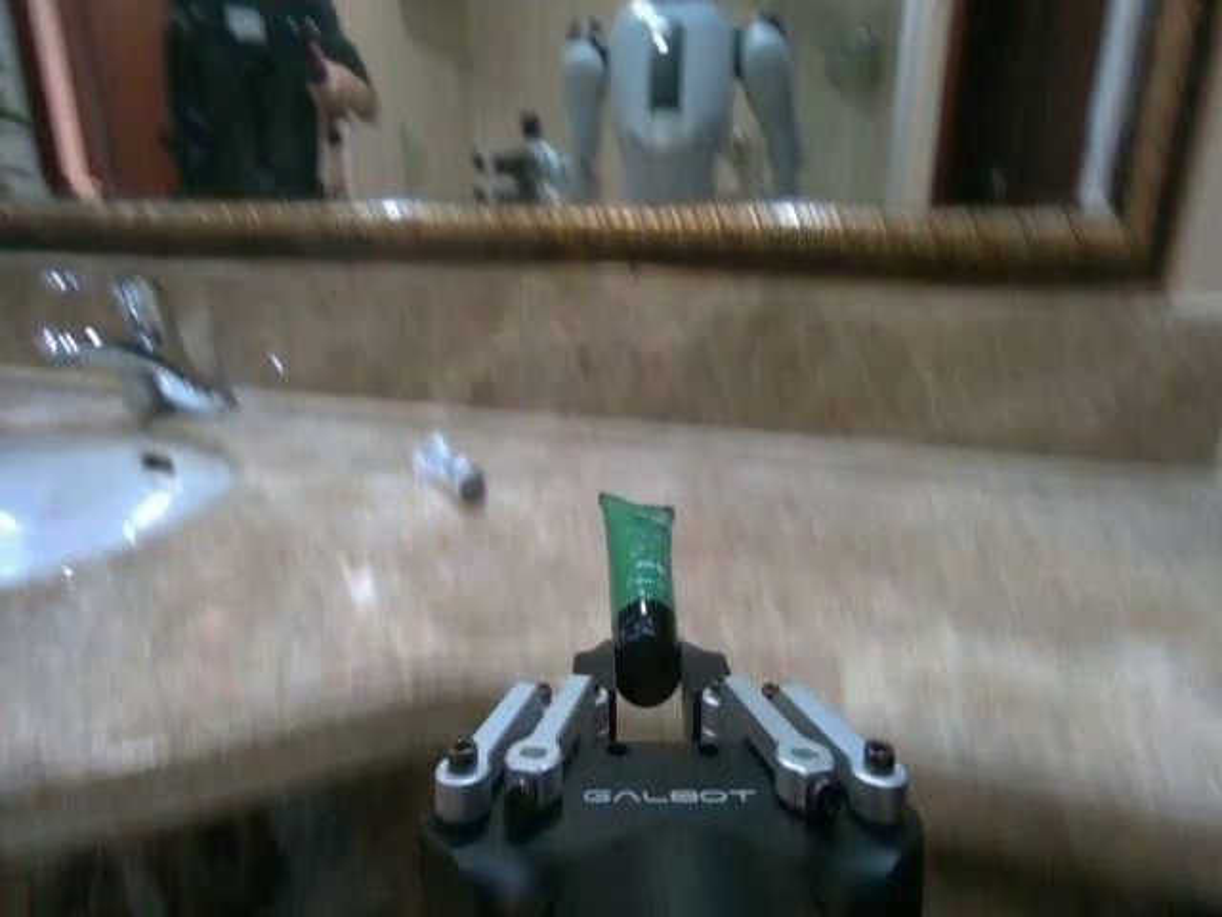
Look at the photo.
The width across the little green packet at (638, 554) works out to 2.2 centimeters.
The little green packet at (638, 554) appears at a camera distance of 23.5 centimeters.
